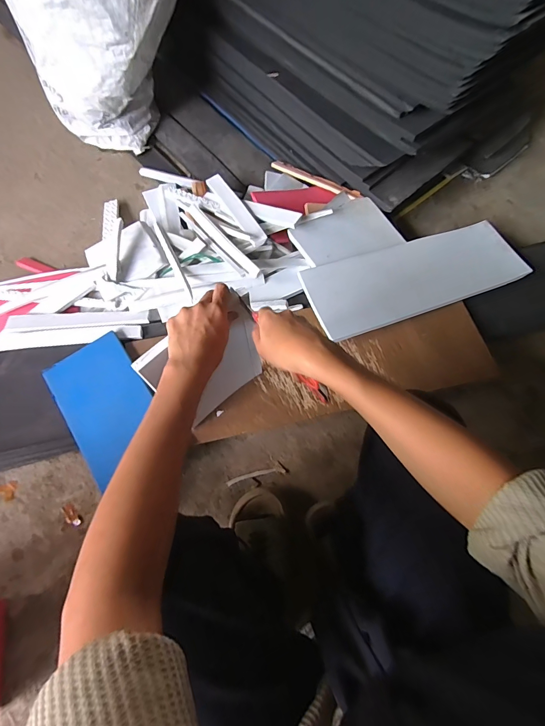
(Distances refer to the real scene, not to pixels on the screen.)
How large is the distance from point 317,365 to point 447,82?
57.7 cm

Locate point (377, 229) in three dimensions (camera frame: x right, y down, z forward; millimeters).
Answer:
(242, -311, 817)

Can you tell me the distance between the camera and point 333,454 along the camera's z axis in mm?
724

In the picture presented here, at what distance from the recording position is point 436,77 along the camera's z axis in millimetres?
578

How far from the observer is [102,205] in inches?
36.82

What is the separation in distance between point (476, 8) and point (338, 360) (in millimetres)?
578

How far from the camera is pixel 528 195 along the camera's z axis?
37.69 inches

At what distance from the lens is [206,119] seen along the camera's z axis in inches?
40.97

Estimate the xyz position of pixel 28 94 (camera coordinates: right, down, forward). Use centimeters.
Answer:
(-74.6, -82.7, 107.0)

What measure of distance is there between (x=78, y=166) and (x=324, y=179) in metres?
0.678

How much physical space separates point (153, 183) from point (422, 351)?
0.809 meters

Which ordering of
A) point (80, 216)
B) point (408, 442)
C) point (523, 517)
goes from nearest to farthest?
point (523, 517) → point (408, 442) → point (80, 216)

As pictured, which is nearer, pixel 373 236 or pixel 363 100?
pixel 363 100

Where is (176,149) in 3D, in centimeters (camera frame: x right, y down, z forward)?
(-26.7, -60.1, 98.3)

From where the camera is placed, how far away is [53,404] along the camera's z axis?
0.688m

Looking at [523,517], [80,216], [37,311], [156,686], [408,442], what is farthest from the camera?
[80,216]

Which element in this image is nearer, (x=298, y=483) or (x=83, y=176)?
(x=298, y=483)

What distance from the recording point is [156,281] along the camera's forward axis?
0.755 metres

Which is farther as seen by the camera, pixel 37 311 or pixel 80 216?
pixel 80 216

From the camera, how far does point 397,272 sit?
78.4 cm

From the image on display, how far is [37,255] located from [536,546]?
1.054m

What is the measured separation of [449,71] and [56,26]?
0.794 metres

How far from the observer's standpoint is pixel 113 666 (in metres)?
0.192
